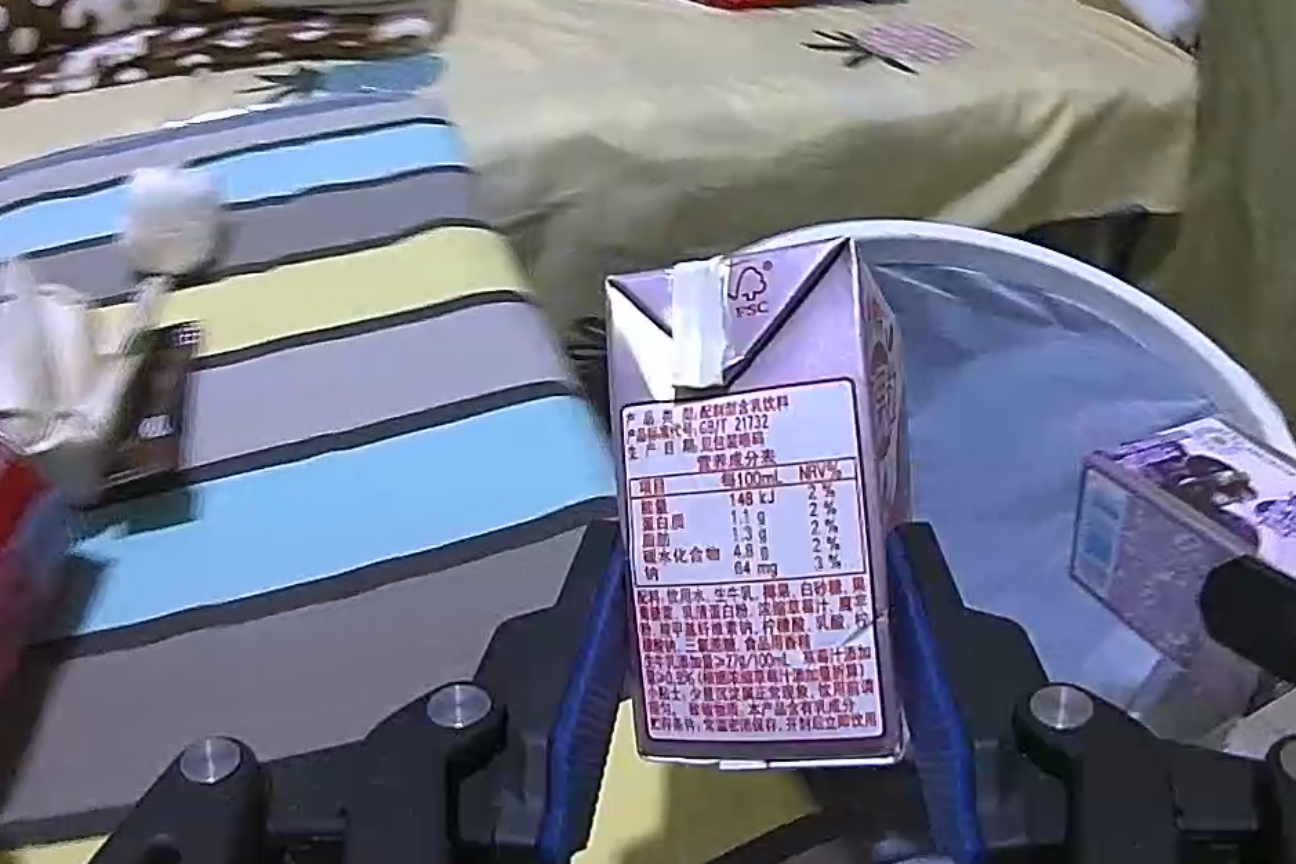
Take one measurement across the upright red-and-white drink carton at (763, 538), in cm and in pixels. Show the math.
True size ~ 7.1 cm
Edges: (750, 253), (775, 766)
Size in pixels = sqrt((775 - 750)**2 + (766 - 253)**2) = 514 px
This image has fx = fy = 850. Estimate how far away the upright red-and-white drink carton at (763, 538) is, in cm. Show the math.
Distance from the camera = focal length * true size / size in pixels = 850 * 7.1 / 514 = 11.7 cm
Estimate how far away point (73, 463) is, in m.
0.168
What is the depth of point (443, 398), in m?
0.250
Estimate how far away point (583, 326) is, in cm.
62.7
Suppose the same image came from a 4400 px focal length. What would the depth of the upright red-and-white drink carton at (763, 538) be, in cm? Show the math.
Distance from the camera = focal length * true size / size in pixels = 4400 * 7.1 / 514 = 60.8 cm
